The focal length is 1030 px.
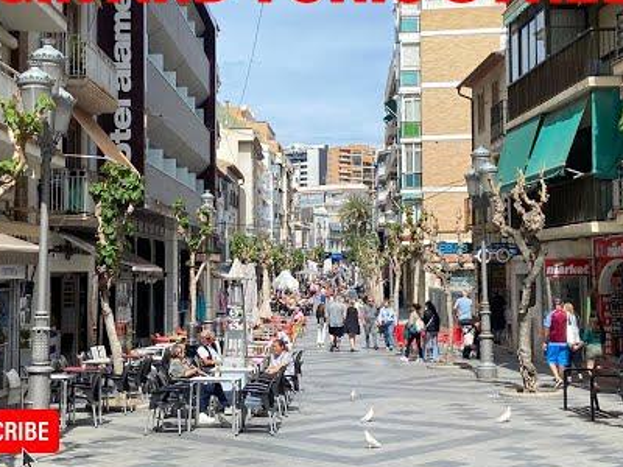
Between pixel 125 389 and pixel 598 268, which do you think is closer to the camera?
pixel 125 389

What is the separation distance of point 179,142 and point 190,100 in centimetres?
706

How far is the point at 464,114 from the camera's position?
5405cm

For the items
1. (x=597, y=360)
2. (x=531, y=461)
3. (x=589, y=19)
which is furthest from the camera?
(x=589, y=19)

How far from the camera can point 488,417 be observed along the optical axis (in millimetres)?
16811

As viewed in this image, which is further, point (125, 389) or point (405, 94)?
point (405, 94)

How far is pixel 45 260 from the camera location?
44.3 feet

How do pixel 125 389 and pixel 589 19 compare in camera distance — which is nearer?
pixel 125 389

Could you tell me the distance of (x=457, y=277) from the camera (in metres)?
43.9

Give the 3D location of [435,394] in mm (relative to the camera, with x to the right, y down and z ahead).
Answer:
(2467, 3210, 20618)

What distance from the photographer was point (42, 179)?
44.5 ft

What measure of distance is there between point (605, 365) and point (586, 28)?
11071 mm

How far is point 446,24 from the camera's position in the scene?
53.5 meters

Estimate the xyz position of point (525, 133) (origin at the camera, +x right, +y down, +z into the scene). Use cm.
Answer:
(586, -275, 2818)

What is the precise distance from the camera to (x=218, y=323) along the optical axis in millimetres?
36919

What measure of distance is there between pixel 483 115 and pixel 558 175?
14760 millimetres

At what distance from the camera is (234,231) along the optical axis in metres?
73.7

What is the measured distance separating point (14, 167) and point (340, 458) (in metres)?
5.28

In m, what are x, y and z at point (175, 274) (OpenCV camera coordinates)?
(-5.74, 1.74, 43.65)

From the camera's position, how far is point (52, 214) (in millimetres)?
25632

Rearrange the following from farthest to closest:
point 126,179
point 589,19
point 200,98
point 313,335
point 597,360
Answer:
point 200,98, point 313,335, point 589,19, point 126,179, point 597,360

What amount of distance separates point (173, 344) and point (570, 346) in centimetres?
961

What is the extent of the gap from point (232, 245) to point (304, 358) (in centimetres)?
2707
